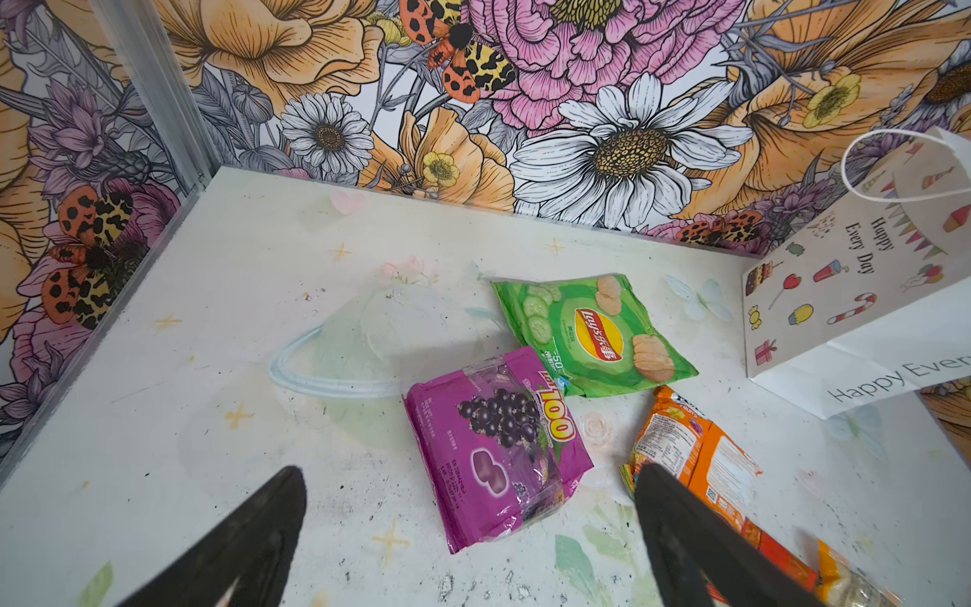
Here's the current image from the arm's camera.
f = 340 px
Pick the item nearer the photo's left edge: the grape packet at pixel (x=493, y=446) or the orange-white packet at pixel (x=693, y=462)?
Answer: the grape packet
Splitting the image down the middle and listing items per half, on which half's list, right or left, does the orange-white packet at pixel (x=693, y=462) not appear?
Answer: left
